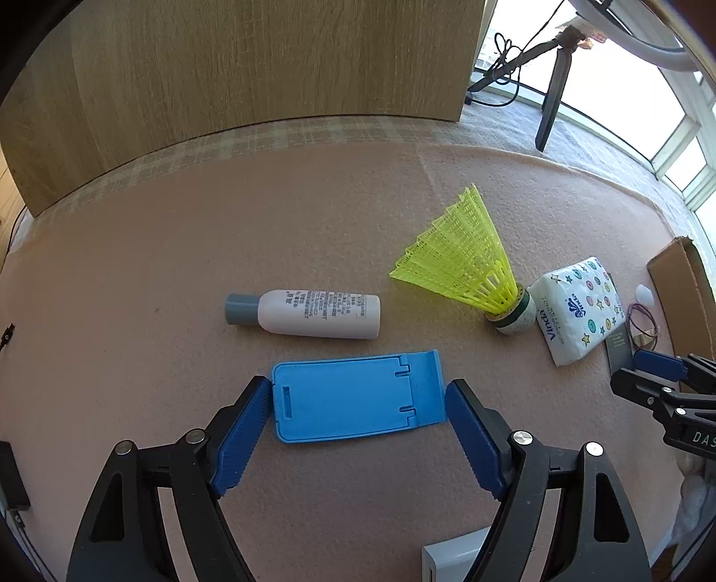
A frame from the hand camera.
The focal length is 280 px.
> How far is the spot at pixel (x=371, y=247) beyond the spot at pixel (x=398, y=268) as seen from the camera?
Roughly 3.1 centimeters
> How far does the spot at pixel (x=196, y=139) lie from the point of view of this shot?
Roughly 18.8 centimeters
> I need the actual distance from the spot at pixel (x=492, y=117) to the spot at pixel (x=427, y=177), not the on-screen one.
Roughly 19.2 centimeters
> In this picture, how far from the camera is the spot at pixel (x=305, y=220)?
Roughly 15.8 centimeters
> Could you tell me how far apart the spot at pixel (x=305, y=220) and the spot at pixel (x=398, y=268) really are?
Roughly 7.0 centimeters
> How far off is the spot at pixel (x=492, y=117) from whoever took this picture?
Roughly 25.3 centimeters
